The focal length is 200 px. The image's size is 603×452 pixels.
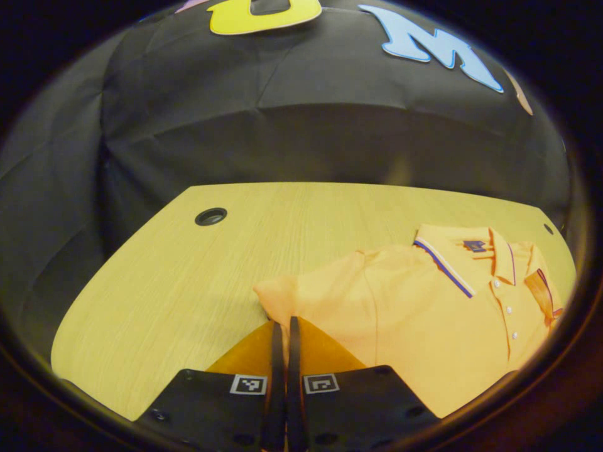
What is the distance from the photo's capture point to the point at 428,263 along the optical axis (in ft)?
0.647

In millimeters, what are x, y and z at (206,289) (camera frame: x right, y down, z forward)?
(-98, 75, 184)

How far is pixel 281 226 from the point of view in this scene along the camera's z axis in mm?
283

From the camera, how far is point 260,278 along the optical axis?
0.200 metres

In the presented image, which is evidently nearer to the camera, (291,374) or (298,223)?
(291,374)

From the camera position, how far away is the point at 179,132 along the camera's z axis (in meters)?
0.406

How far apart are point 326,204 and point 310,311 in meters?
0.218

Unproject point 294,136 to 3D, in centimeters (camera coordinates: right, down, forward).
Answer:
(-1.2, -21.4, 38.5)

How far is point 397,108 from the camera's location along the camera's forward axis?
30.7 centimetres

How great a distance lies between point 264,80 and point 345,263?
435 mm

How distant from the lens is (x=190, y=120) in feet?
1.261

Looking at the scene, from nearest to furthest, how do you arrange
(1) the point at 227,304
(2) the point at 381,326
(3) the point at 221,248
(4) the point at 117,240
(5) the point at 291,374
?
1. (5) the point at 291,374
2. (2) the point at 381,326
3. (1) the point at 227,304
4. (3) the point at 221,248
5. (4) the point at 117,240

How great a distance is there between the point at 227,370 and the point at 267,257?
0.545 feet

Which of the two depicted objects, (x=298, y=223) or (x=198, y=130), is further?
(x=198, y=130)

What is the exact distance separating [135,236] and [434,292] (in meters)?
0.433

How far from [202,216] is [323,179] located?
10.47 inches

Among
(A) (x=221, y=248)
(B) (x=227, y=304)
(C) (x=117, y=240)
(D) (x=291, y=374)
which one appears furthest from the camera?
(C) (x=117, y=240)

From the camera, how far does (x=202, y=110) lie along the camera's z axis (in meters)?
0.369

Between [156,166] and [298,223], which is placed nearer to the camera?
[298,223]

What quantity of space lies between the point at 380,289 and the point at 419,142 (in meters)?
0.360

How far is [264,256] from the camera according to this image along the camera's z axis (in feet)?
0.755

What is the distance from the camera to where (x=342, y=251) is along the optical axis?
0.767 ft

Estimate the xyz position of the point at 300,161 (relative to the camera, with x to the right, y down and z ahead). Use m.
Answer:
(0.000, -0.158, 0.415)
